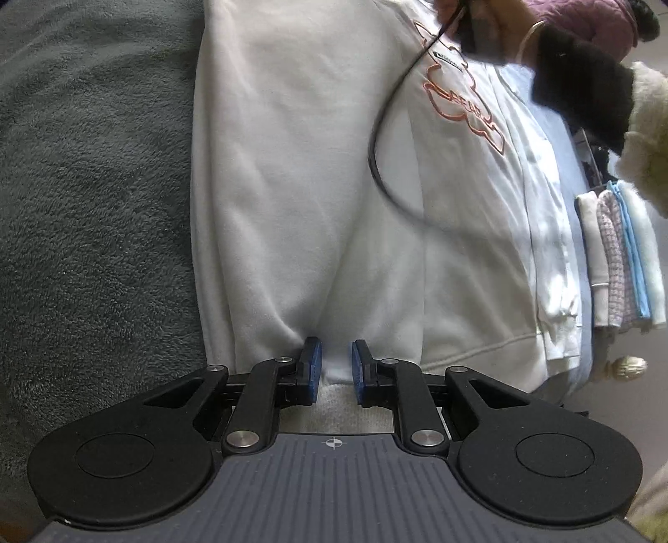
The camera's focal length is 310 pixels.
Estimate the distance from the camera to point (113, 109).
Depth: 10.2 cm.
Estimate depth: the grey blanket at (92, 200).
Somewhere near 9.6 cm.
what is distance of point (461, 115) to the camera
Estimated at 25.0 cm.
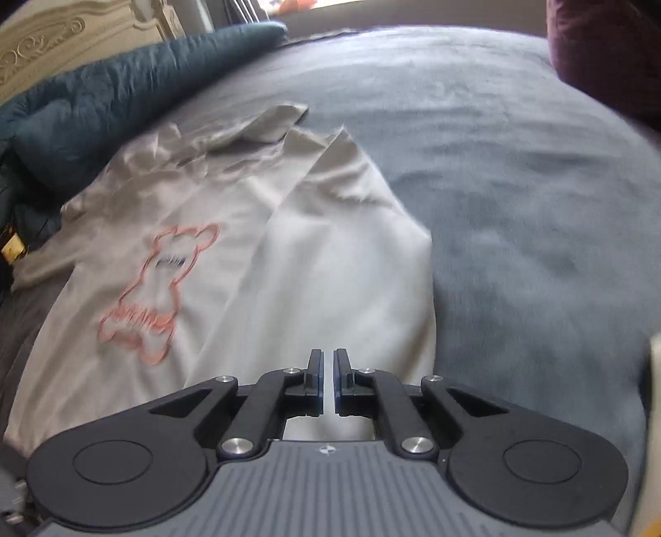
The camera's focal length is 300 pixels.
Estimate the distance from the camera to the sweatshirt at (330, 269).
Depth: 21.3 cm.
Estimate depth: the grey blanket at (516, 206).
Somewhere near 22.7 cm.
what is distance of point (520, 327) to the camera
Estimated at 17.4 cm.
